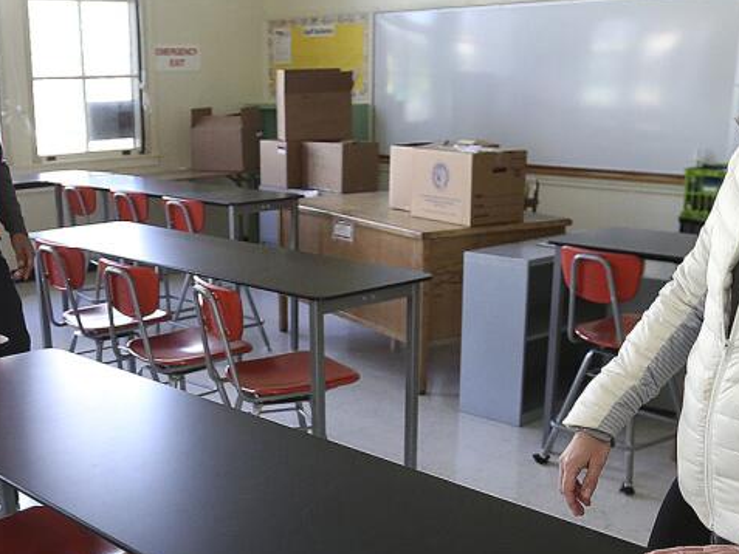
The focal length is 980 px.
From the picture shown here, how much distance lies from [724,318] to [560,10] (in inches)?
221

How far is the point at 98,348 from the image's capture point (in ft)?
13.7

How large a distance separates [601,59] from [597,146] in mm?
521

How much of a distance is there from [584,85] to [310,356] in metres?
4.03

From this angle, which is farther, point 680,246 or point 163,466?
point 680,246

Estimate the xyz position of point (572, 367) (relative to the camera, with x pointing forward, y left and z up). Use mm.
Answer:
(4446, -858, -408)

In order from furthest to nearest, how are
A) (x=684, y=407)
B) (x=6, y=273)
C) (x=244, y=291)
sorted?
(x=244, y=291) > (x=6, y=273) > (x=684, y=407)

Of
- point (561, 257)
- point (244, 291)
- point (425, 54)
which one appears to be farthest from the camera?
point (425, 54)

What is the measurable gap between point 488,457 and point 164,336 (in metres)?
1.33

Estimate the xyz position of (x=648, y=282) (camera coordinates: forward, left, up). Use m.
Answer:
(4.53, -1.18, -0.04)

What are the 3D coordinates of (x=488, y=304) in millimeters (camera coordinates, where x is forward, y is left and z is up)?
(4144, -466, -121)

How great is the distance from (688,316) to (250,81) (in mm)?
7174

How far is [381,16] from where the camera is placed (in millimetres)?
7554

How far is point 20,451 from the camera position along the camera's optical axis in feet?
5.36

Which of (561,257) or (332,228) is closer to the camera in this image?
(561,257)

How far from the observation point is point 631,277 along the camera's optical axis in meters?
3.60

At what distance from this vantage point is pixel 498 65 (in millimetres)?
6983

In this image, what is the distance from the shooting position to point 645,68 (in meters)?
6.35

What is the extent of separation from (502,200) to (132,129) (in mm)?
3897

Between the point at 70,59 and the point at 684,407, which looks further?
the point at 70,59

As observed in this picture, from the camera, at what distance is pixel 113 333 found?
3.78 metres

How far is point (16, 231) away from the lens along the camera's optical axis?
111 inches

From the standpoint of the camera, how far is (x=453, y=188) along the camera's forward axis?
187 inches
